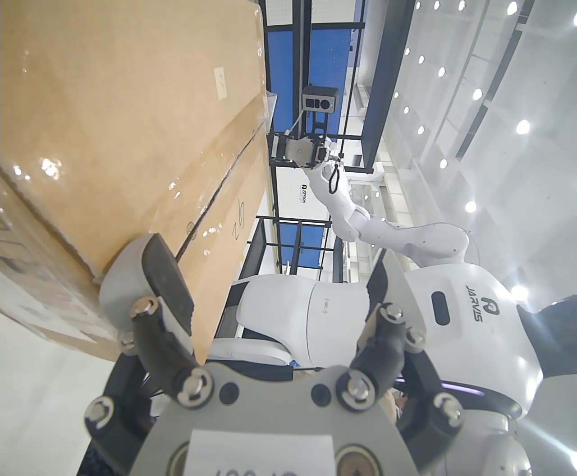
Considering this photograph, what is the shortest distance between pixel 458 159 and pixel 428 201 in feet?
3.11

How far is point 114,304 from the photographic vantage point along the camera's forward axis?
78mm

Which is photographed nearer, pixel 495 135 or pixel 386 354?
pixel 386 354

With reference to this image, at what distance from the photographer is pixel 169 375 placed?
0.06 m

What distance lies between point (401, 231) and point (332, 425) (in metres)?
0.64

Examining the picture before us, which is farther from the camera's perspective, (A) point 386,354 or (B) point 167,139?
(B) point 167,139

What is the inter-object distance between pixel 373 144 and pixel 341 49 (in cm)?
214.5

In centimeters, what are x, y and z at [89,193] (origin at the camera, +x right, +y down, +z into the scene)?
(-6.7, -1.7, 7.4)

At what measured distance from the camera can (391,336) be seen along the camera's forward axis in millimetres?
71

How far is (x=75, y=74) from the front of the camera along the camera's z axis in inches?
2.46

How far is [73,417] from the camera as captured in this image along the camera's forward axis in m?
0.23

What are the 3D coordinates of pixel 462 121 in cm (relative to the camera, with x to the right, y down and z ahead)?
(351.5, -226.7, 380.1)

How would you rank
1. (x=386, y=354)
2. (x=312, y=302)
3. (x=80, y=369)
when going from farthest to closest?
(x=312, y=302), (x=80, y=369), (x=386, y=354)

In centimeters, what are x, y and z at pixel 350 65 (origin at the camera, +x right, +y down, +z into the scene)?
(84.7, -198.7, 233.1)

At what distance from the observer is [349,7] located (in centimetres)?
197.8

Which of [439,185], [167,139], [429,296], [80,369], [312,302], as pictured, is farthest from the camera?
[439,185]

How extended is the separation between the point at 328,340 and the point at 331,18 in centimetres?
302.9

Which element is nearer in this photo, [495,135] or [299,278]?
[299,278]

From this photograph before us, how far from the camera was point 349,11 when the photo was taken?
1996 millimetres

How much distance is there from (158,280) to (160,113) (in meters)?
0.08

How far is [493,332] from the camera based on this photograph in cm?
33.5

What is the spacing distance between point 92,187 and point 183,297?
0.06m

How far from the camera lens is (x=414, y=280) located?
1.544ft
